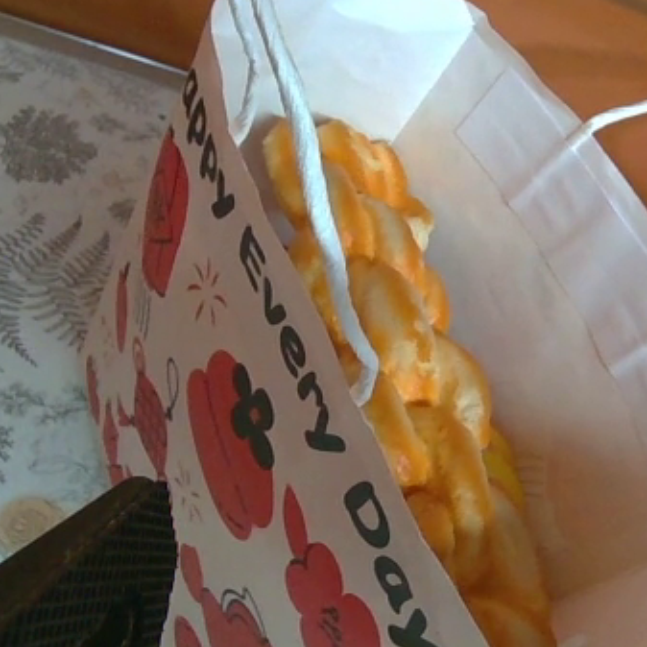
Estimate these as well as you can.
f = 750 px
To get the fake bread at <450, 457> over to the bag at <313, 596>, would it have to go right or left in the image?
left
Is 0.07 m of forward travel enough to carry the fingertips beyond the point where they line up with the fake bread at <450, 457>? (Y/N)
N
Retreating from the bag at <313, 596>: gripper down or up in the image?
up
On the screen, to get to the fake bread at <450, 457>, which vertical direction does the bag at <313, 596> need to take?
up
